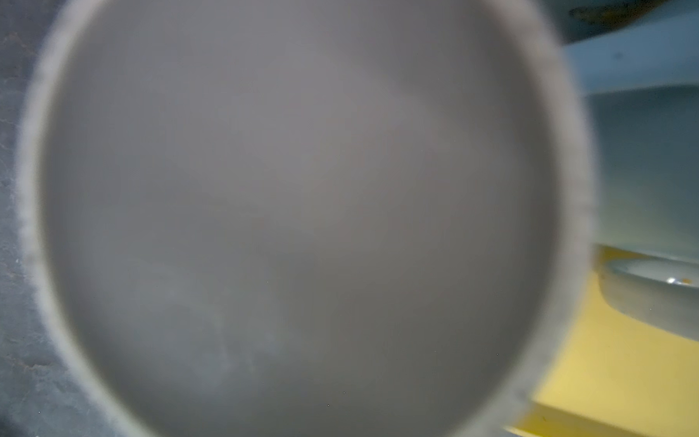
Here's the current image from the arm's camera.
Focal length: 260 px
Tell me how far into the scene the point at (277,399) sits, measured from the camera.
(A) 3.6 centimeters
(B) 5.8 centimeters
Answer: A
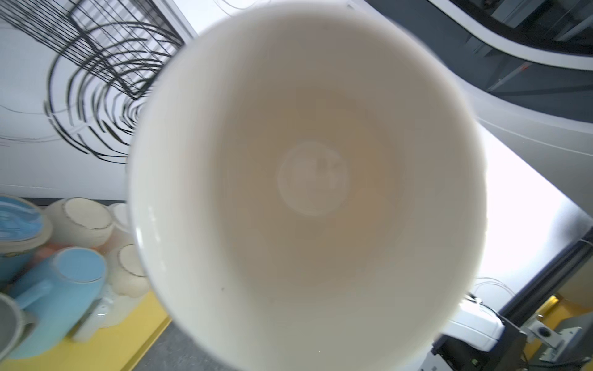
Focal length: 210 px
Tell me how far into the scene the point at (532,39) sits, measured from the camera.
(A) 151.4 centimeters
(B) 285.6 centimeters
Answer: A
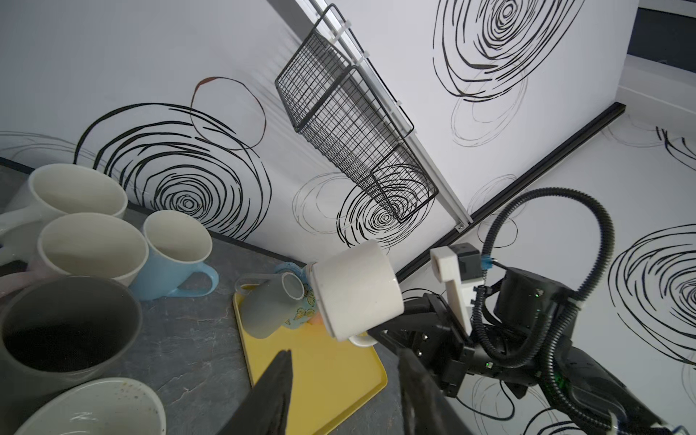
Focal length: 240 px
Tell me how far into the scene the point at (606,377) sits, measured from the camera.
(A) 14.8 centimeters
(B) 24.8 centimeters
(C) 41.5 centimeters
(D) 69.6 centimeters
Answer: B
